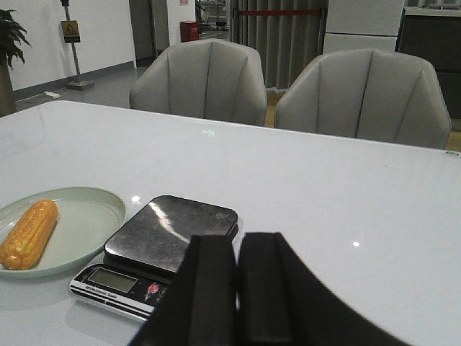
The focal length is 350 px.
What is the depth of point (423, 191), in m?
0.634
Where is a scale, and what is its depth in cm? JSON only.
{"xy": [145, 251], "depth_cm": 42.7}
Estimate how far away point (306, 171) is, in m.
0.703
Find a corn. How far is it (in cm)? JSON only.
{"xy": [23, 248], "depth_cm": 42.8}
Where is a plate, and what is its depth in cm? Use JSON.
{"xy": [91, 213], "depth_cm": 55.3}
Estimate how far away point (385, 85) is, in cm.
107.1
